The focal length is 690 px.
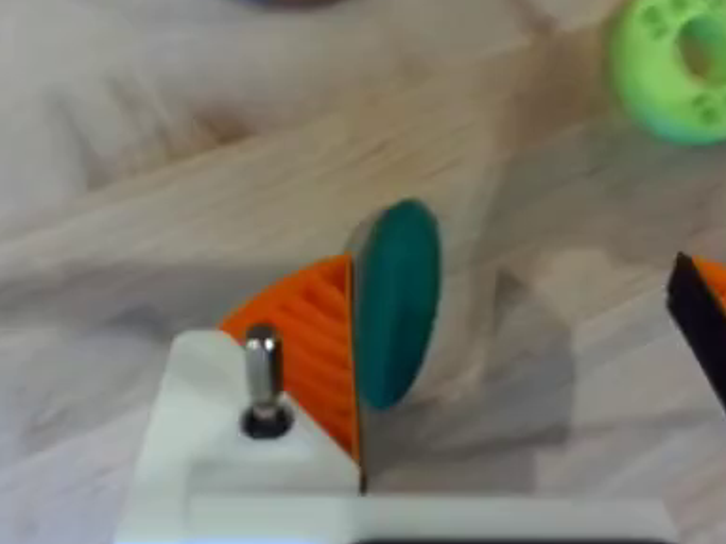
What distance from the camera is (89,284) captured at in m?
0.277

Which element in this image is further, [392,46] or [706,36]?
[706,36]

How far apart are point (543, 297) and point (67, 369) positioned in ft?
0.694

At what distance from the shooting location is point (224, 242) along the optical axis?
292 mm

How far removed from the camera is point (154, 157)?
11.39 inches

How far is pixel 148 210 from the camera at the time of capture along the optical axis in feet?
0.938

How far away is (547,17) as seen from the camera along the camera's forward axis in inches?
13.66

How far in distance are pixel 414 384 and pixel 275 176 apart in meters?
0.111

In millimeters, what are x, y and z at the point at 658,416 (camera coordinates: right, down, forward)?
(143, 70, 337)

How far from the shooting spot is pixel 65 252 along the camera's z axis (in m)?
0.276

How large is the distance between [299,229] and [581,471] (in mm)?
172

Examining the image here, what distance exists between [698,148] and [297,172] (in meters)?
0.212

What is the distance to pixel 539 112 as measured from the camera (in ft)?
1.111

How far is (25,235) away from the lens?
10.74 inches

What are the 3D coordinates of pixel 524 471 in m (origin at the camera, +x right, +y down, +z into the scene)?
(0.073, 0.090, 0.316)

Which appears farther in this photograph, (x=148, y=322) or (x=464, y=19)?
(x=464, y=19)

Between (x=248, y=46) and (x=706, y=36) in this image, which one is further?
(x=706, y=36)

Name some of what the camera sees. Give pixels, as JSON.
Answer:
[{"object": "metal screw", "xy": [261, 378]}]
